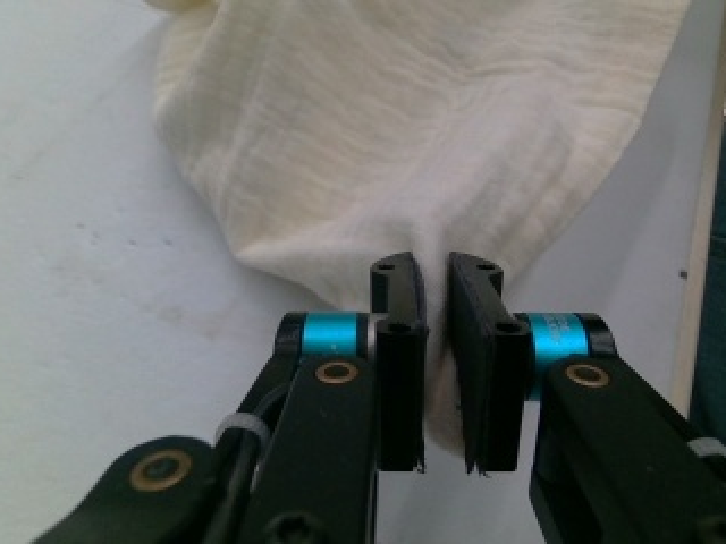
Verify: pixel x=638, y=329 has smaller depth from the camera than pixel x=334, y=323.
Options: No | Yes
No
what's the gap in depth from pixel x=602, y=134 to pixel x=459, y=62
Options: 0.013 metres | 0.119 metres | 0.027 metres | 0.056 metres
0.027 metres
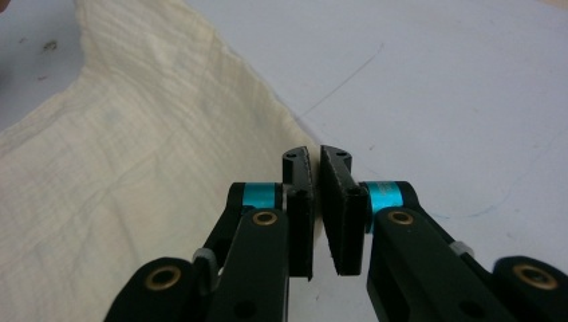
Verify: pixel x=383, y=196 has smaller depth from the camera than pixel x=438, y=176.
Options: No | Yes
Yes
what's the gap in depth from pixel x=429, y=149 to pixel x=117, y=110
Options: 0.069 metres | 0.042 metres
0.069 metres
